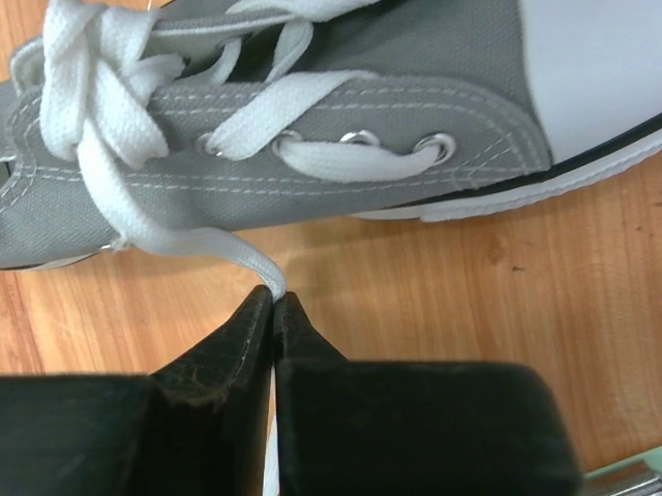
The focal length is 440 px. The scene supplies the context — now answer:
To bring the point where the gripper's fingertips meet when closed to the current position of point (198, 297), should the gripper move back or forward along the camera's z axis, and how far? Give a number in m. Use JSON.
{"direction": "forward", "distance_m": 0.020}

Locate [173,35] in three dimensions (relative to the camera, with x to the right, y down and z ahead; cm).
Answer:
(-3.3, -4.4, 8.9)

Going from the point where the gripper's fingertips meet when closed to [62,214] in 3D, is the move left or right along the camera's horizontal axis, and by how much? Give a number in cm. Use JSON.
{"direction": "left", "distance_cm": 5.2}

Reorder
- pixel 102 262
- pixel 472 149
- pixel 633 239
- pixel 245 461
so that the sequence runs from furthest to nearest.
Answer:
pixel 102 262
pixel 633 239
pixel 472 149
pixel 245 461

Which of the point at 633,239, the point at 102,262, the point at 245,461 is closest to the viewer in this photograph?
the point at 245,461

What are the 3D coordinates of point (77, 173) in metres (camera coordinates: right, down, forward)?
(-0.063, -0.019, 0.104)

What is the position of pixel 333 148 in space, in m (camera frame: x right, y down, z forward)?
(0.000, -0.021, 0.095)

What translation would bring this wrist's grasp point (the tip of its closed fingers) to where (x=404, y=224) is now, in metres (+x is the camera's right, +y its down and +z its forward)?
(0.043, -0.025, 0.002)

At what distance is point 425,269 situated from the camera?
5.95 inches

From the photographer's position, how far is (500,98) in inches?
3.63

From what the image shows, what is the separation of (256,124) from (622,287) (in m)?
0.121

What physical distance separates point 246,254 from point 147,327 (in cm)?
7.3

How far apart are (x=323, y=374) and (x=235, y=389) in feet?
0.136

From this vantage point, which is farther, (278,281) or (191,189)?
(278,281)

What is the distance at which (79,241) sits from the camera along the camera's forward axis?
0.380ft

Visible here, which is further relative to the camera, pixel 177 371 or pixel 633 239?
pixel 633 239

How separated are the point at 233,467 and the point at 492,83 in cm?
8.8

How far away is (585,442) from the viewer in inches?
5.91

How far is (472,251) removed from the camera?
0.148 metres

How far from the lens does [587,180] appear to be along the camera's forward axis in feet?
0.367

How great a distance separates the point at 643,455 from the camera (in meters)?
0.147

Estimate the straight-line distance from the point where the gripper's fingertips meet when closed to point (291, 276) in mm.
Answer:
14

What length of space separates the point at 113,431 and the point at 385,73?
0.088 m

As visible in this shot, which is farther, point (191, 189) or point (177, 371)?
point (191, 189)

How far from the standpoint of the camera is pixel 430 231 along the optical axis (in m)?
0.149

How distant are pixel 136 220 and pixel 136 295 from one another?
90mm

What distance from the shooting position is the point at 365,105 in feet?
0.302
